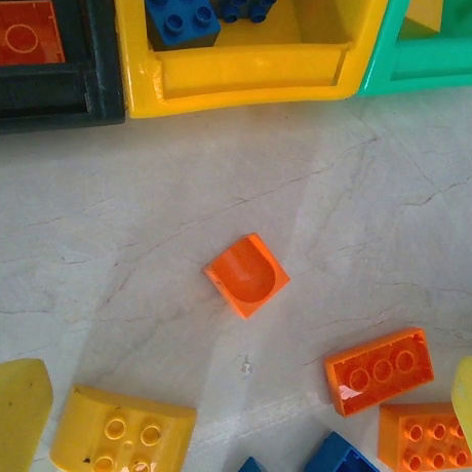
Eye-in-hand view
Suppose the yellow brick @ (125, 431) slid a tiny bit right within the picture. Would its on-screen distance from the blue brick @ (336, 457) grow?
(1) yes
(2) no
2
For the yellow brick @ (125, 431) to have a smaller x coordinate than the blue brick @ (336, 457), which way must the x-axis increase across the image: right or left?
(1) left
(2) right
2
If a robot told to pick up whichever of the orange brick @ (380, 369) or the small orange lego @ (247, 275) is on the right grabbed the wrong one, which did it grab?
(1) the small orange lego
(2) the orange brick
1
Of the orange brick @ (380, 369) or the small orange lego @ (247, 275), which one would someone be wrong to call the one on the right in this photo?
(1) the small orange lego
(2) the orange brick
1
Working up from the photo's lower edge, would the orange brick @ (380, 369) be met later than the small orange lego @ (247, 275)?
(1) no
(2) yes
1
